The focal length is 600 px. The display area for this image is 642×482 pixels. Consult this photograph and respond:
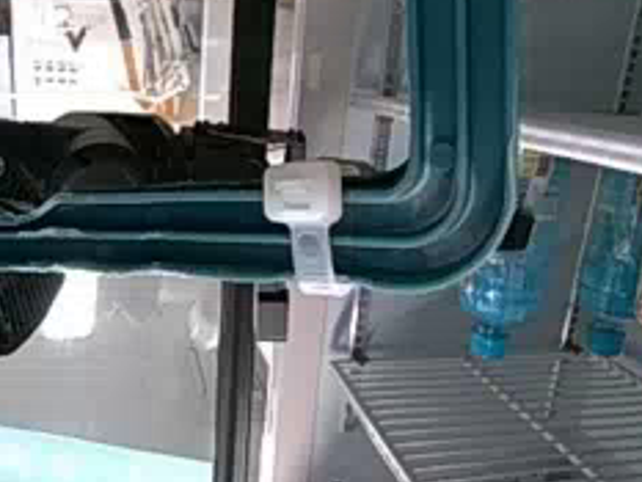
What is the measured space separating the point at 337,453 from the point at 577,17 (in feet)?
1.687

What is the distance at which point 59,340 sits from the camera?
649 millimetres

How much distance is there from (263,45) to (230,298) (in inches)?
9.65

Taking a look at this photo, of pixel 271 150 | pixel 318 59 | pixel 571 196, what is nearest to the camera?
pixel 271 150

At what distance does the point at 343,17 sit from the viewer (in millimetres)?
568

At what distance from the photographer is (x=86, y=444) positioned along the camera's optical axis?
67.8 centimetres

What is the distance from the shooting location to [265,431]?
2.153ft

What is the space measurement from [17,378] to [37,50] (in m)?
0.373

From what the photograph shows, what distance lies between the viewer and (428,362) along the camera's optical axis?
71.0 cm

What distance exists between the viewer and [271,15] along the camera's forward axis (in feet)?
1.741

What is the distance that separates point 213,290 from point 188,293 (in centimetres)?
2.8

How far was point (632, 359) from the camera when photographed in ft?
2.381

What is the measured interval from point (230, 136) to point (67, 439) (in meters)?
0.452

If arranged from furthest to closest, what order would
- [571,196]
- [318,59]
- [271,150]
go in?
1. [571,196]
2. [318,59]
3. [271,150]

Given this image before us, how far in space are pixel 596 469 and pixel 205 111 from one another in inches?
19.08

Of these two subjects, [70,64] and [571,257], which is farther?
[571,257]

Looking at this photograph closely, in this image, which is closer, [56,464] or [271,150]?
[271,150]

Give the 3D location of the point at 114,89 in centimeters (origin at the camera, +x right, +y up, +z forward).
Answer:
(-21.9, 16.0, 60.7)

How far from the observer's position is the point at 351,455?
665mm

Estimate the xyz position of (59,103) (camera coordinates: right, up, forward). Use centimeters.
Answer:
(-28.1, 14.8, 61.0)

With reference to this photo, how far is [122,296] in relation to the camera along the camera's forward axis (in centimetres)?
63.7

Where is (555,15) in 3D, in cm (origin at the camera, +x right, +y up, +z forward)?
(22.8, 22.4, 61.8)
